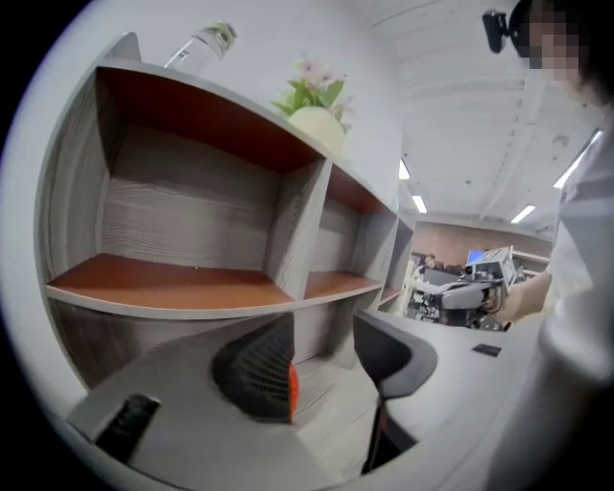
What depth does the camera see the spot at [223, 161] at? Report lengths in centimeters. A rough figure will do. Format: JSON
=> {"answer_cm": 20}
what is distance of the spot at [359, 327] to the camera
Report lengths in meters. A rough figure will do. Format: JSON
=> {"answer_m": 0.10}
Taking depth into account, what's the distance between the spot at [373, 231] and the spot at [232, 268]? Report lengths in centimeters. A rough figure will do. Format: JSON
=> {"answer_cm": 41}
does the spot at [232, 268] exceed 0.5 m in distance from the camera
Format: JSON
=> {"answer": false}
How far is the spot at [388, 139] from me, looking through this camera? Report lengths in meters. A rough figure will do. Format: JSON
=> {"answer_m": 0.57}
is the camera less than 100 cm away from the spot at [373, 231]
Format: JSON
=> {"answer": true}
